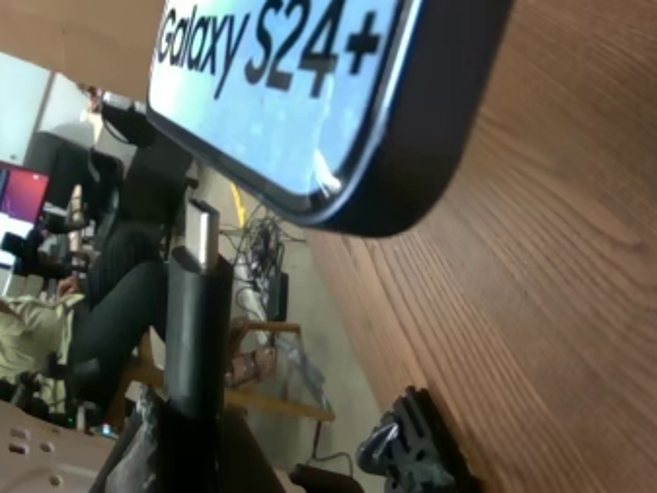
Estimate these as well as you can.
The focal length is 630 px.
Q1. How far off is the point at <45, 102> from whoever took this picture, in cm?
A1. 331.0

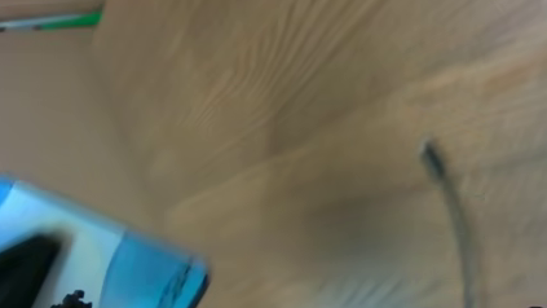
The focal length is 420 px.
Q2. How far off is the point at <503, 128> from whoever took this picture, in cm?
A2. 26.8

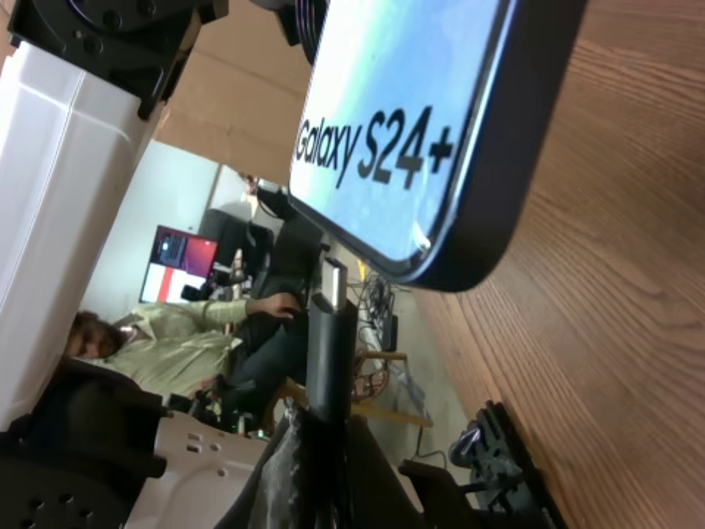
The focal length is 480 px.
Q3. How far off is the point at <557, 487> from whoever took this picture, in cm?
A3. 44.2

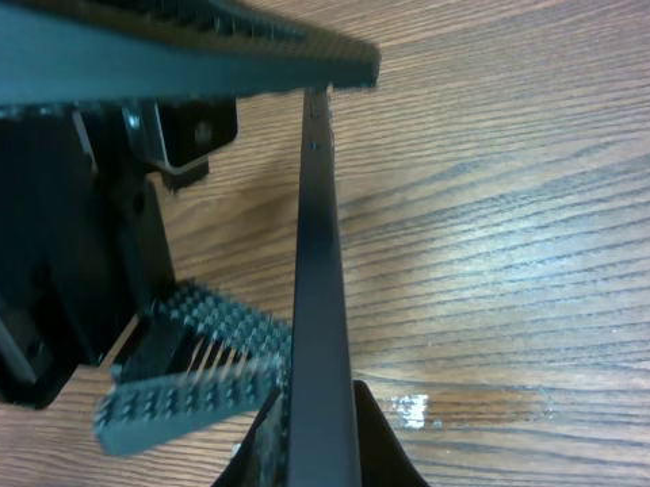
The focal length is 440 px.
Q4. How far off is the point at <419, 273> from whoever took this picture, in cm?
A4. 25.7

